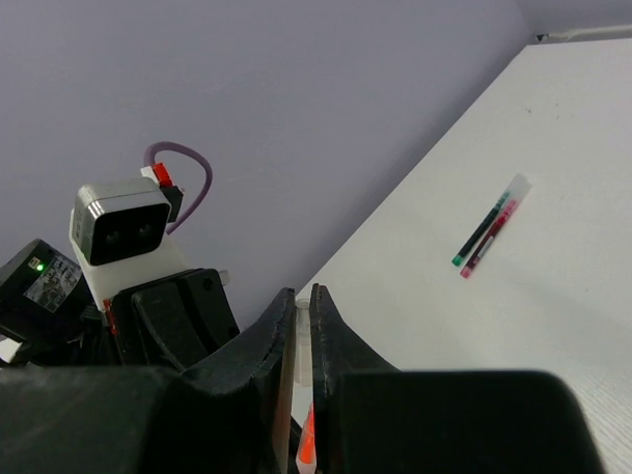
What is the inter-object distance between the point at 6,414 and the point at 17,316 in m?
0.257

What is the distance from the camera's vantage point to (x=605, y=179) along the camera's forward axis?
0.421 metres

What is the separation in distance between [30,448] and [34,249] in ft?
0.877

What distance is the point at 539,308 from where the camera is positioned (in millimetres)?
387

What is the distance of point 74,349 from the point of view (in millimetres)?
255

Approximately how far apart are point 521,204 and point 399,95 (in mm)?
297

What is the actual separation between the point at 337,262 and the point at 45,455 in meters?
0.658

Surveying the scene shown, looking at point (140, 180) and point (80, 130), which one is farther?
point (80, 130)

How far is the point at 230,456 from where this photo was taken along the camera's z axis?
0.164ft

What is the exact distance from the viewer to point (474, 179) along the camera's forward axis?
1.863 ft

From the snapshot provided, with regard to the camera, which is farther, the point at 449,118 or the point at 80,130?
the point at 449,118

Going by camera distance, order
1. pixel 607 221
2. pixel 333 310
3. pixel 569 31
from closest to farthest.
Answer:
pixel 333 310 < pixel 607 221 < pixel 569 31

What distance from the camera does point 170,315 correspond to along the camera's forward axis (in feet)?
0.700

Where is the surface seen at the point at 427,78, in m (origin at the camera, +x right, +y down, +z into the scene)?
(0.185, -0.264, 0.680)

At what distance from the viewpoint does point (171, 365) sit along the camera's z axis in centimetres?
20.6

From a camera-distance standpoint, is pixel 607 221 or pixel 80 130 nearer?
pixel 607 221

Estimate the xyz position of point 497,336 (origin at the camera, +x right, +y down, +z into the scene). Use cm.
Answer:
(18.0, 9.9, 40.1)

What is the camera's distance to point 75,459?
0.097 feet

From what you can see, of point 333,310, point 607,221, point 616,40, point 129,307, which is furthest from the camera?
point 616,40

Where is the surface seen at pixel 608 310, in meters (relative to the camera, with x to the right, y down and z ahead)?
(0.249, 0.063, 0.342)

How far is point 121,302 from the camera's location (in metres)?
0.210

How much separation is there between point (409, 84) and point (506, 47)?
192 mm

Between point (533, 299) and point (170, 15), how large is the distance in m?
0.564
